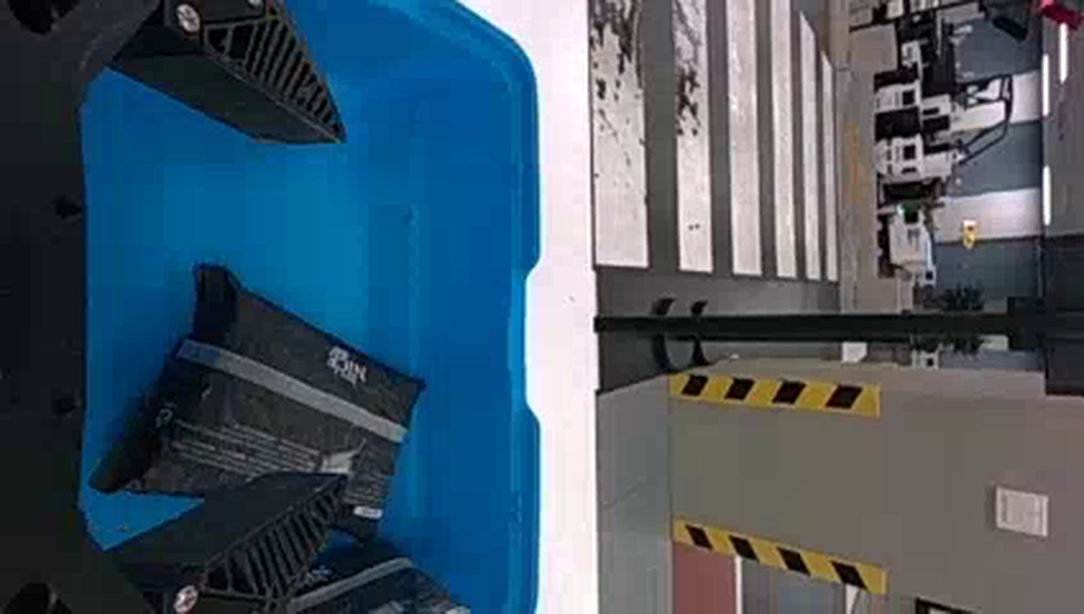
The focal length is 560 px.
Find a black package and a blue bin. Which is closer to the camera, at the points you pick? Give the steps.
Black package: at (272, 402), depth: about 24.9 cm
Blue bin: at (374, 228), depth: about 31.1 cm
Compare the depths: 24.9 < 31.1
Closer: black package
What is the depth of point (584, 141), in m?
0.493
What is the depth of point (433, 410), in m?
0.319
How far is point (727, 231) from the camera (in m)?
2.999
